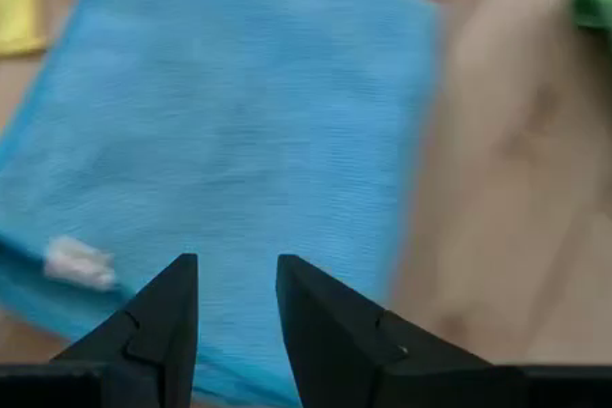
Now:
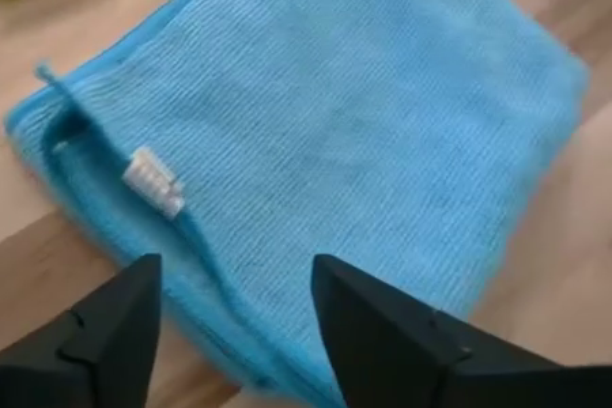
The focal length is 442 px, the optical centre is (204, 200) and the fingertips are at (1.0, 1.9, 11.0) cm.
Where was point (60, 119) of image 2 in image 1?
out of view
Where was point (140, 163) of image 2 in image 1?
[58, 253]
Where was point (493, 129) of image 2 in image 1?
[367, 102]
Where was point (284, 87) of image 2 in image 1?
[172, 123]
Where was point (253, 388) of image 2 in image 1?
[230, 407]
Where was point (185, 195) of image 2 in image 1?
[112, 266]
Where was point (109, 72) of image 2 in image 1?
[0, 174]
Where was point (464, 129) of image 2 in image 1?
[342, 110]
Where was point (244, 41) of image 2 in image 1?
[120, 92]
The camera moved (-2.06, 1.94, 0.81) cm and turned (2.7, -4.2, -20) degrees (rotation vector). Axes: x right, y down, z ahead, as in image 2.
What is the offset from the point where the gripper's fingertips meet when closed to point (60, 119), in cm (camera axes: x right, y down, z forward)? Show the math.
Same point in image 1: out of view, so can't triangulate
Estimated depth ≈ 13.8 cm
Right of the camera = (x - centre x) × depth / focal length = (60 - 204) × 13.8 / 442 = -4.5 cm
Down from the camera = (y - centre y) × depth / focal length = (119 - 200) × 13.8 / 442 = -2.5 cm
From the fingertips = (right, down, depth) - fingertips = (-4.5, -2.5, 13.8) - (1.0, 1.9, 11.0) = (-5.5, -4.4, 2.8) cm
Between the fingers? no
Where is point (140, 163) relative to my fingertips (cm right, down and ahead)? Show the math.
Same point in image 1: (58, 253)
Lens distortion: small
Corrected for the turn = (58, 253) rotated by (-2.7, 4.2, 20) degrees = (79, 226)
Disparity in y = 226 - 163 = 63 px
Pixels from centre = 226 - 200 = 26 px
Depth = (focal length × move down - pixels from centre × move ahead) / disparity = (442 × 1.94 - 26 × 0.81) / 63 = (857.48 - 21.06) / 63 = 836.42 / 63 = 13.3 cm
Right of the camera = (x - centre x) × depth / focal length = (140 - 204) × 13.3 / 442 = -1.9 cm
Down from the camera = (y - centre y) × depth / focal length = (163 - 200) × 13.3 / 442 = -1.1 cm
From the fingertips = (right, down, depth) - fingertips = (-1.9, -1.1, 13.3) - (1.0, 1.9, 11.0) = (-2.9, -3.0, 2.3) cm
Between the fingers? no
